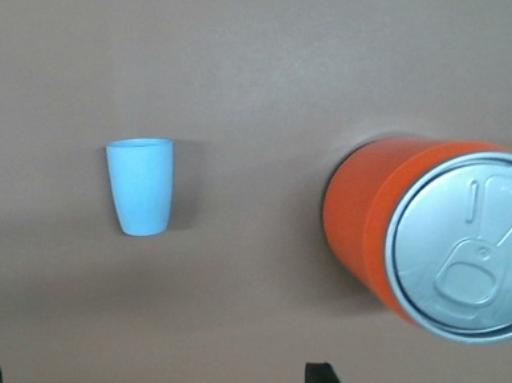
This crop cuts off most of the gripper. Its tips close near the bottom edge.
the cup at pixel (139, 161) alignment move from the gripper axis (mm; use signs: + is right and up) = -40, 40
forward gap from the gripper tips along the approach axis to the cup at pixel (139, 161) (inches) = 16
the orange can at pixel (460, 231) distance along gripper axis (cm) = 26
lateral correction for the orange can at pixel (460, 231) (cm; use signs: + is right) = 24
